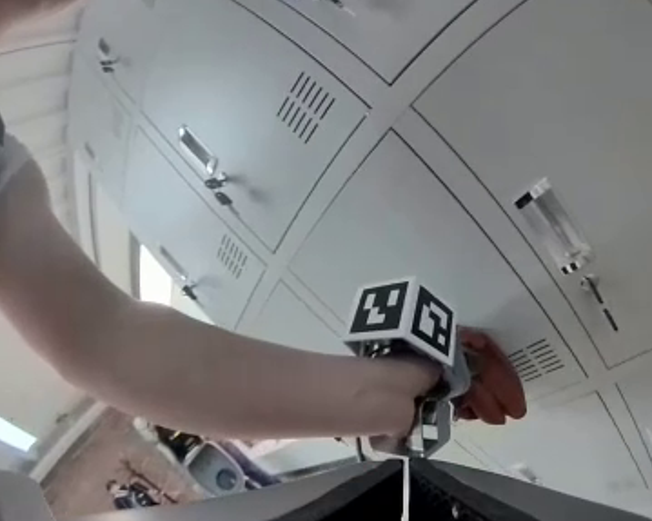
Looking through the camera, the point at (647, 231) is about 163 mm away.
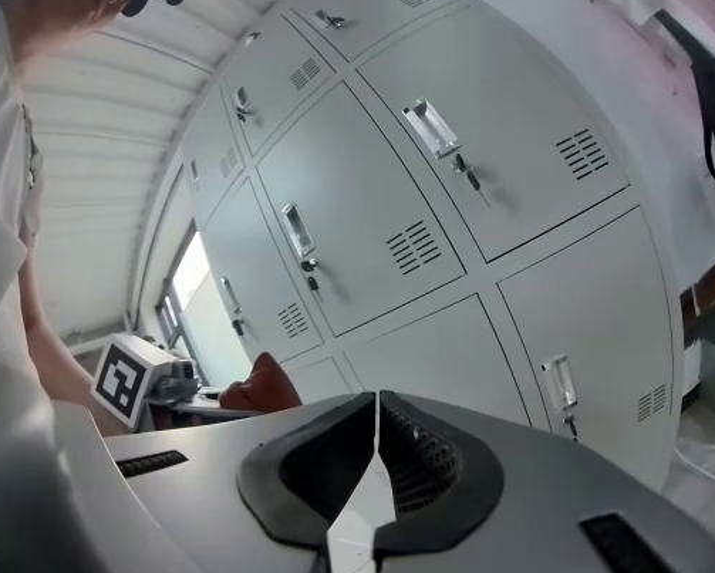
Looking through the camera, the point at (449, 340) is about 299 mm away.
